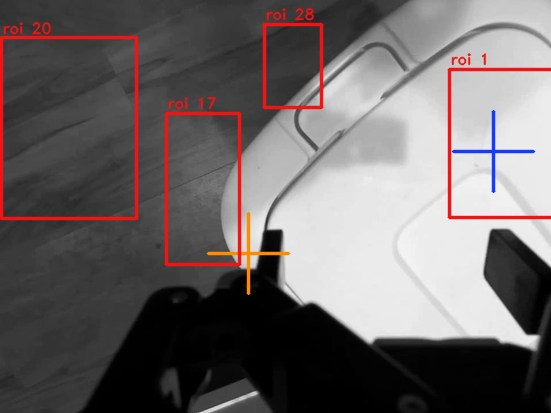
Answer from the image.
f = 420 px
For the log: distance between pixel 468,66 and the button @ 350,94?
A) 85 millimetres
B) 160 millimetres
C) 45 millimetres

A

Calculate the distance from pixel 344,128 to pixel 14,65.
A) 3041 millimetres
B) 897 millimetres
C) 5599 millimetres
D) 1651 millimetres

B

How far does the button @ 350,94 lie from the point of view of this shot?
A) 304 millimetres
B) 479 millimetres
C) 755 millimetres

A

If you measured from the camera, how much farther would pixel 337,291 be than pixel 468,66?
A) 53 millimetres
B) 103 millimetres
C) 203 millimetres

A

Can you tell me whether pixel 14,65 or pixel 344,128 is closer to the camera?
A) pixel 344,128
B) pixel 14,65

A

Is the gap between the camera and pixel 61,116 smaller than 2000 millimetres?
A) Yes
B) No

A

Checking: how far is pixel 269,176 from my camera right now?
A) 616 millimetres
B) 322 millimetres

B

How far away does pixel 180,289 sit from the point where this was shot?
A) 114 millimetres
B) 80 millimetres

A

